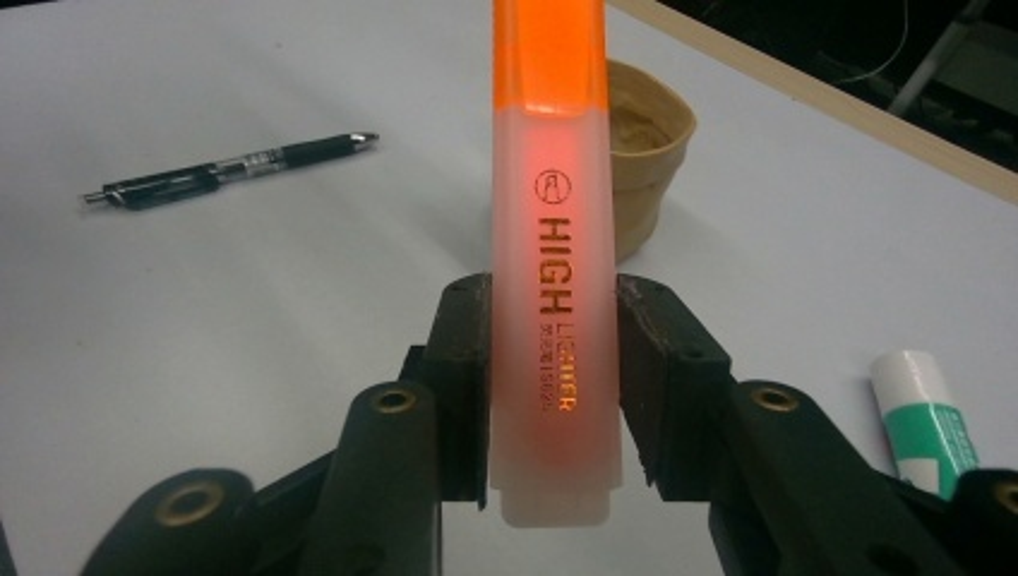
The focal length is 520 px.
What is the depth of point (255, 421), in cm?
19.7
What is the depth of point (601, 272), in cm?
8.6
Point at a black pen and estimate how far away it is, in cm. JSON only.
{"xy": [142, 193], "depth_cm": 25.3}
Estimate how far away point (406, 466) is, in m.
0.06
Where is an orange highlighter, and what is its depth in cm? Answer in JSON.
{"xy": [555, 469], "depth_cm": 8.4}
